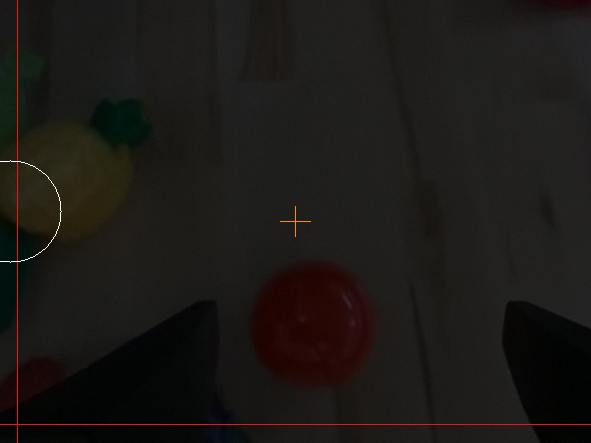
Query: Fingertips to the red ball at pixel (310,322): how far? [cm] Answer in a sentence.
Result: That's about 10 centimeters.
